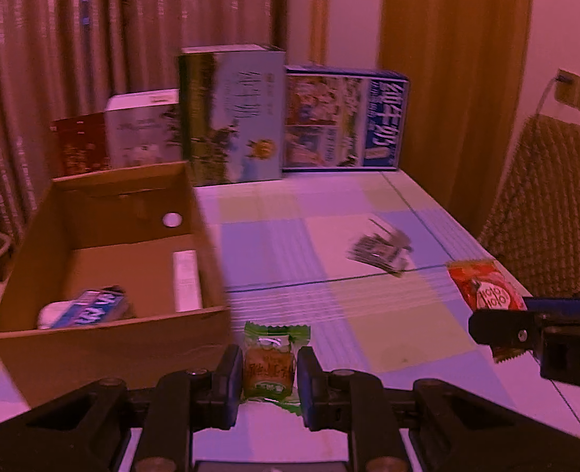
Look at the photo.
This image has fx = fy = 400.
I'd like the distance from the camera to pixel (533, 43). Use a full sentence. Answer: In camera coordinates, pixel (533, 43) has a depth of 898 mm.
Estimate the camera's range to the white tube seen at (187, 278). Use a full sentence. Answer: The white tube seen at (187, 278) is at a depth of 473 mm.
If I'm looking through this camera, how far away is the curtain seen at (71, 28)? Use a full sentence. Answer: The camera is separated from the curtain seen at (71, 28) by 1238 mm.
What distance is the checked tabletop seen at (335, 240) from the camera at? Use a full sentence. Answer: The camera depth at the checked tabletop seen at (335, 240) is 642 mm.
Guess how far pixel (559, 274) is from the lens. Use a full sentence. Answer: In camera coordinates, pixel (559, 274) has a depth of 852 mm.
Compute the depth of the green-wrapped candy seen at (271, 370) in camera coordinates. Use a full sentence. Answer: Along the camera's viewing axis, the green-wrapped candy seen at (271, 370) is 139 mm out.
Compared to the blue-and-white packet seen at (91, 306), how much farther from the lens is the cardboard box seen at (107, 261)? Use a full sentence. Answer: From the camera, the cardboard box seen at (107, 261) is more distant than the blue-and-white packet seen at (91, 306) by 204 mm.
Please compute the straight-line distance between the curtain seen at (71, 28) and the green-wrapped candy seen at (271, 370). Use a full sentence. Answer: From the curtain seen at (71, 28) to the green-wrapped candy seen at (271, 370) it is 1646 mm.
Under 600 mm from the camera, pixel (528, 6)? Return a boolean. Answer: False
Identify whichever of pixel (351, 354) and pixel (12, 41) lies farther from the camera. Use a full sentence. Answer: Measured from the camera, the farther of pixel (351, 354) and pixel (12, 41) is pixel (12, 41).
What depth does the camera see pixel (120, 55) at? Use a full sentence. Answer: The photo places pixel (120, 55) at a depth of 1363 mm.
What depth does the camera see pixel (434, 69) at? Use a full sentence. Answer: Seen from the camera, pixel (434, 69) lies at a depth of 901 mm.
